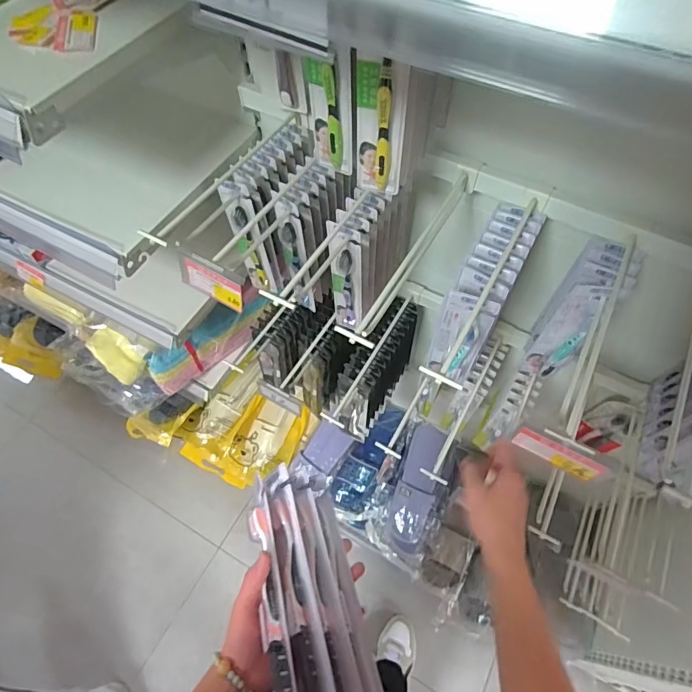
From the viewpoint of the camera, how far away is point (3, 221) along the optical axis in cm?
71.5

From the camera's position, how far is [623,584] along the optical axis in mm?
590

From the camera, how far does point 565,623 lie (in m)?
1.039

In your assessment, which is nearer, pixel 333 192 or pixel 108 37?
pixel 108 37

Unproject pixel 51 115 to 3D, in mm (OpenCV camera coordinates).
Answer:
(-277, -217, 425)

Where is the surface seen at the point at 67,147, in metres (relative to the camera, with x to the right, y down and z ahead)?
(-0.404, -0.288, 0.659)

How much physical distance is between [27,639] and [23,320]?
919 mm

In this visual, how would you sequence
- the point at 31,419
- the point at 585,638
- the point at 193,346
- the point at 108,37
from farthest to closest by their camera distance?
the point at 31,419
the point at 585,638
the point at 193,346
the point at 108,37

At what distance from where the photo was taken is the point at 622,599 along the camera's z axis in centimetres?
81.4

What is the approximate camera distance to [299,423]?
130.5cm

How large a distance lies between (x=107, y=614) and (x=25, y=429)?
70.3 cm

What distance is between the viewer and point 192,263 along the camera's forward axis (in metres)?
0.463

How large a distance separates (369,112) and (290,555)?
1.422 ft

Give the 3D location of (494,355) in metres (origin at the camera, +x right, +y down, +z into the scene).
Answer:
(0.246, 0.016, 0.753)

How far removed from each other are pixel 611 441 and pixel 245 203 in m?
0.720

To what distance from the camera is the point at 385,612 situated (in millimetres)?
1318

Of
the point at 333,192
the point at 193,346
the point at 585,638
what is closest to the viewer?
the point at 333,192

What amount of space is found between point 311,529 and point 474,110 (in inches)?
19.58

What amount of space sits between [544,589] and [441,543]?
25.4 centimetres

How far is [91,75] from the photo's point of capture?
442 mm

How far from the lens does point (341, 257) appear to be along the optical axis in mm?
553

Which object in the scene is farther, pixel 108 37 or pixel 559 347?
pixel 559 347

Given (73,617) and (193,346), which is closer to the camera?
(193,346)
